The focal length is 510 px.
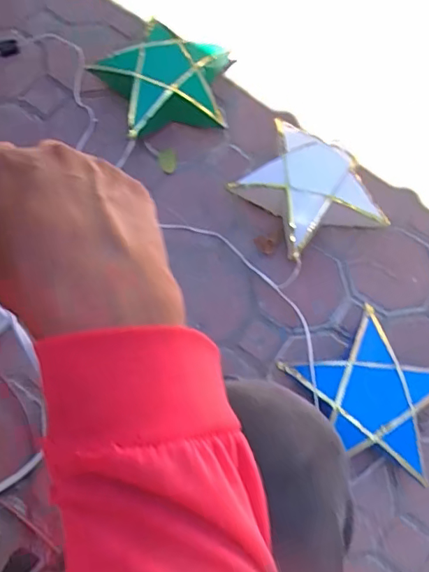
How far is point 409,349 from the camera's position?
826 mm

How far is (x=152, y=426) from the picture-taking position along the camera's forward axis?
6.91 inches

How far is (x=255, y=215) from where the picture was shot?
85.8cm

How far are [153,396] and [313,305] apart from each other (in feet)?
2.248

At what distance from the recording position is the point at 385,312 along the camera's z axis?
2.698 ft

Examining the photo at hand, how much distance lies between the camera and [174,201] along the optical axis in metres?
0.879

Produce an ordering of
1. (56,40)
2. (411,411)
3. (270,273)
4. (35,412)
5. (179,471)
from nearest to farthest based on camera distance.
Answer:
(179,471) < (411,411) < (35,412) < (270,273) < (56,40)

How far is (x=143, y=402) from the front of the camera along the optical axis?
0.175 metres

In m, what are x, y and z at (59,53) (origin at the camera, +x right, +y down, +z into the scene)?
(-0.283, -0.423, 0.931)

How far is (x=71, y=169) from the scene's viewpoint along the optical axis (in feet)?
0.734

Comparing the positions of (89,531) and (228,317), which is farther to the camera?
(228,317)

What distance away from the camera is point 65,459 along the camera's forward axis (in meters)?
0.171

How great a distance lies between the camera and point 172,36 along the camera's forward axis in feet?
2.856

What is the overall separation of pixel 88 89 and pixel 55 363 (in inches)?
33.69

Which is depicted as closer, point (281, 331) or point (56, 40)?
point (281, 331)

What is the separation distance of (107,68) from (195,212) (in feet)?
0.922

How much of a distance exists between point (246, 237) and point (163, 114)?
0.822 ft

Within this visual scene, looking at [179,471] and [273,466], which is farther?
[273,466]

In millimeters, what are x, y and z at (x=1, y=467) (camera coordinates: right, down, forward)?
(-302, 257, 724)

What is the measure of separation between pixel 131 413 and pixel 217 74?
34.49 inches

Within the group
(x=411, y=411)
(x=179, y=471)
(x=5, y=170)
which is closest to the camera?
(x=179, y=471)

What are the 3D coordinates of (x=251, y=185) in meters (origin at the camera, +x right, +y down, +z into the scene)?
(0.060, -0.164, 0.826)

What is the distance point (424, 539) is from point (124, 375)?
73.4cm
